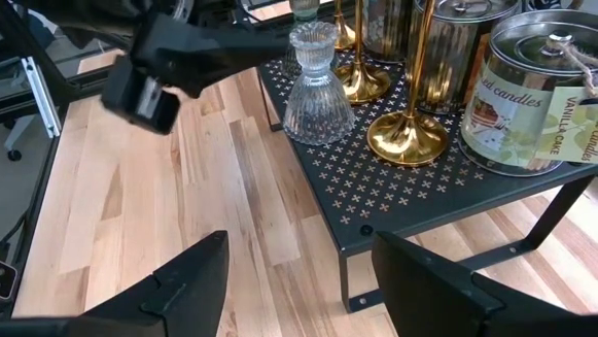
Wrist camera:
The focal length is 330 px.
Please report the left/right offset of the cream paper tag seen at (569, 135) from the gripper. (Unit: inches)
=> right: 6.7 inches
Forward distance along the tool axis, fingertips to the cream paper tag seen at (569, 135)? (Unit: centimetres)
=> 10.6 centimetres
